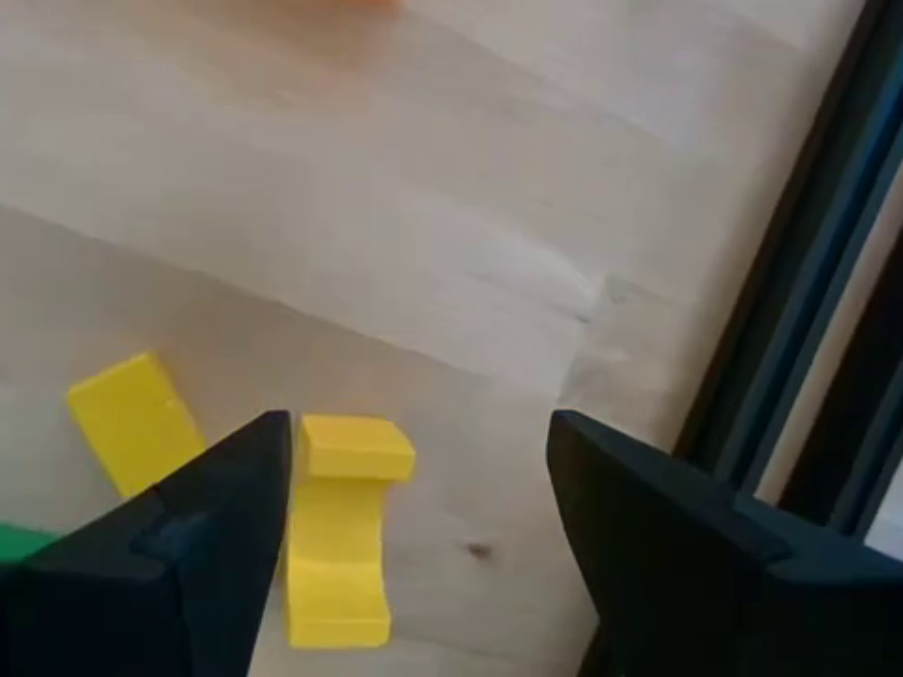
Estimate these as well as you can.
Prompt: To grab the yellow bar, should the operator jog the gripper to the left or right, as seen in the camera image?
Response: left

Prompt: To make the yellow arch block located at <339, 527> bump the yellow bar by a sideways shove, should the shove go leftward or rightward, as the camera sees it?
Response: leftward

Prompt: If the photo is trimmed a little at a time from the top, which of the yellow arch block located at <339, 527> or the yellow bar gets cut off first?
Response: the yellow bar

